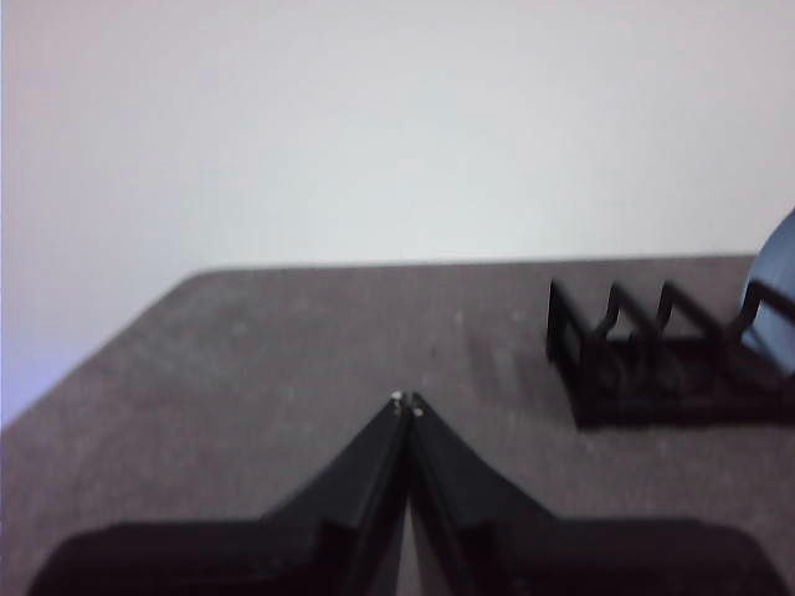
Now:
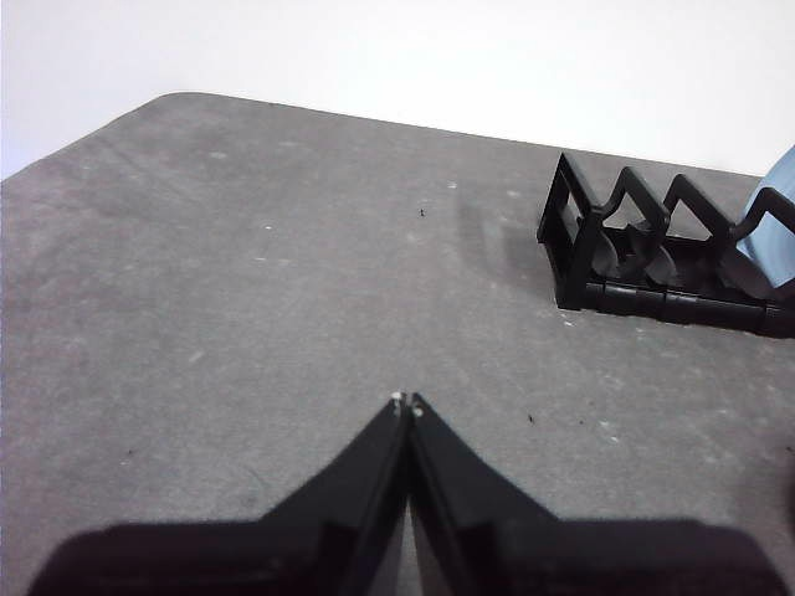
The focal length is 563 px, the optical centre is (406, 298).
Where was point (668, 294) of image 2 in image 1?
[682, 401]
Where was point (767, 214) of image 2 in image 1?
[762, 302]
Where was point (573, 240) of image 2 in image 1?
[577, 361]
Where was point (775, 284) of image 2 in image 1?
[786, 373]
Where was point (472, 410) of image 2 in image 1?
hidden
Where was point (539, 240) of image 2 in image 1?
[549, 360]
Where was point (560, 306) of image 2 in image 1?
[579, 428]
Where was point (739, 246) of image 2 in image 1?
[744, 337]
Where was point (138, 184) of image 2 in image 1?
[170, 371]
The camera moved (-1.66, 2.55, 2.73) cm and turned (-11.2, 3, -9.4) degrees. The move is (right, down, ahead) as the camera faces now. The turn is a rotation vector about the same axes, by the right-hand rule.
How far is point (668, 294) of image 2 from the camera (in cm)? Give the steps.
Same point in image 1: (682, 401)
Lens distortion: small
Corrected for the turn = (682, 401) rotated by (11.2, -3, 9.4) degrees = (630, 328)
Disparity in x = 630 - 668 = -38 px
Pixels from centre = 630 - 406 = 224 px
Depth = (focal length * move right - pixels from centre * move ahead) / disparity = (563 * (-1.66) - 224 * 2.73) / (-38) = (-934.58 - 611.52) / (-38) = -1546.1 / (-38) = 40.7 cm
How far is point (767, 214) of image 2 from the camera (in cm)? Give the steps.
Same point in image 1: (762, 302)
Lens distortion: small
Corrected for the turn = (762, 302) rotated by (11.2, -3, 9.4) degrees = (728, 248)
Disparity in x = 728 - 767 = -39 px
Pixels from centre = 728 - 406 = 322 px
Depth = (focal length * move right - pixels from centre * move ahead) / disparity = (563 * (-1.66) - 322 * 2.73) / (-39) = (-934.58 - 879.06) / (-39) = -1813.64 / (-39) = 46.5 cm
